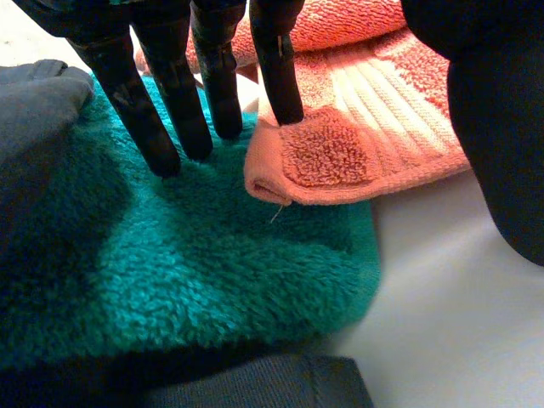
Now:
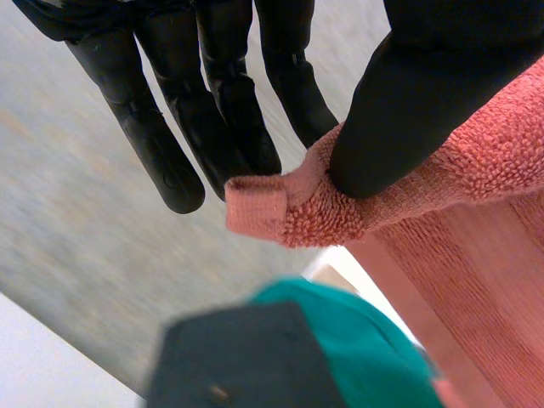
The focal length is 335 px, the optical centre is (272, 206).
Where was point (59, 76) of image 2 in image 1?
out of view
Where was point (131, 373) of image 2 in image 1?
out of view
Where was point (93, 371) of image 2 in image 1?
out of view
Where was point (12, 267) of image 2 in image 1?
out of view
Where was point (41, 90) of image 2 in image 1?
out of view
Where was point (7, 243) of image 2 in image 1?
out of view
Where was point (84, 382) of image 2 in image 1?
out of view
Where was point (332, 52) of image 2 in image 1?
out of view
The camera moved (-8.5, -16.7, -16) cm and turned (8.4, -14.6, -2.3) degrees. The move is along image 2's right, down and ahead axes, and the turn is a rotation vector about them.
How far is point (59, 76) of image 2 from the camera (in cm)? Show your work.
Match in image 1: out of view, so can't triangulate
Depth ~ 58.1 cm
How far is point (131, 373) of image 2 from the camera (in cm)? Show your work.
Match in image 1: out of view, so can't triangulate
Depth ~ 62.5 cm
